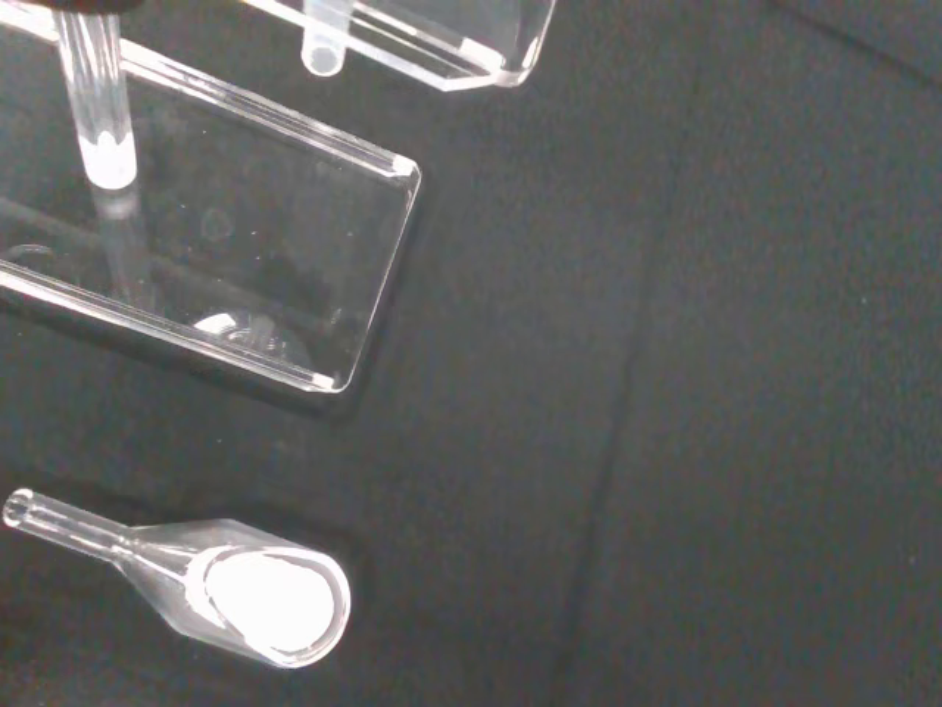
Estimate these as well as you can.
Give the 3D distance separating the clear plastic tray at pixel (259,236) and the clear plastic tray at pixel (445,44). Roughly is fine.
Just about 189 mm.

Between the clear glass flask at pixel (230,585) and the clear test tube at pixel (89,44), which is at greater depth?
The clear glass flask is the more distant one.

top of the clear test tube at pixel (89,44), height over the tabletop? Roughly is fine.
Its top is 94 mm up.

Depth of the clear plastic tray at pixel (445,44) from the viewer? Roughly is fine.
I'd say 147 mm.

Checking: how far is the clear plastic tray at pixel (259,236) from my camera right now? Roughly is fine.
Depth: 322 mm.

